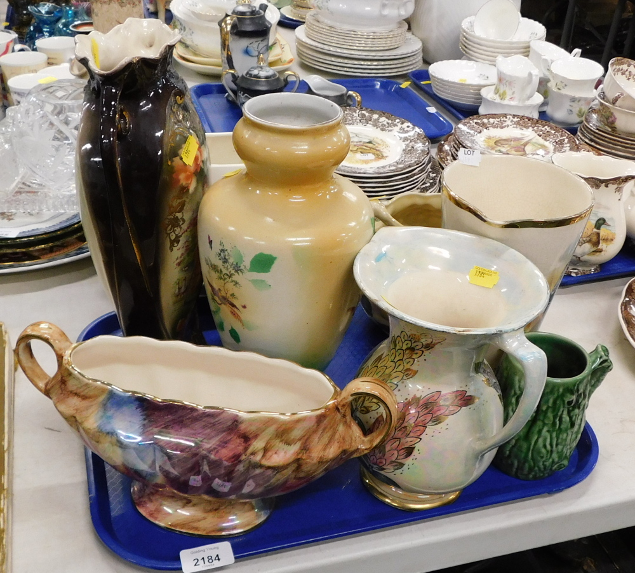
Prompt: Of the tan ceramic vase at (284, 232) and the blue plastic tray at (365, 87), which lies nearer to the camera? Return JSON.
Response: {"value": "tan ceramic vase"}

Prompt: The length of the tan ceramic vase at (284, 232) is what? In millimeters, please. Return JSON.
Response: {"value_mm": 233}

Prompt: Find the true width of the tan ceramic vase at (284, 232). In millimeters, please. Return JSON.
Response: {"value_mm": 153}

